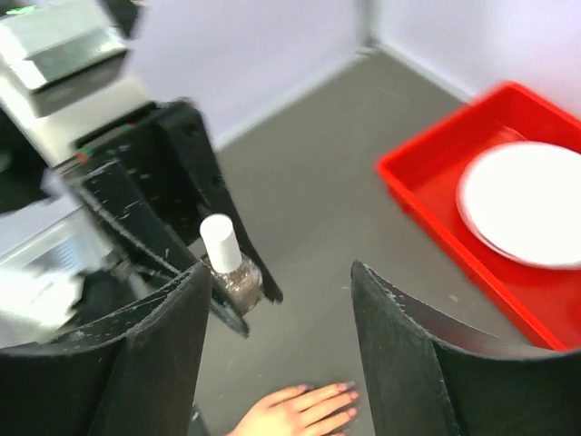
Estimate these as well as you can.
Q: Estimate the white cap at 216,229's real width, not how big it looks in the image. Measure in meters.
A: Approximately 0.015 m
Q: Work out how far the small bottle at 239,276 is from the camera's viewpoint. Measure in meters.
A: Approximately 0.193 m
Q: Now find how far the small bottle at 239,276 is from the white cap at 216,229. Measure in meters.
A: Approximately 0.035 m
